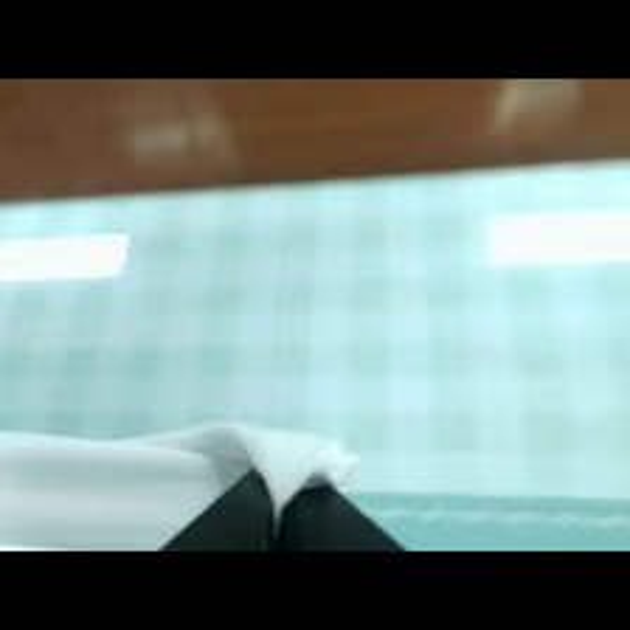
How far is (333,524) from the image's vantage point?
0.144 meters
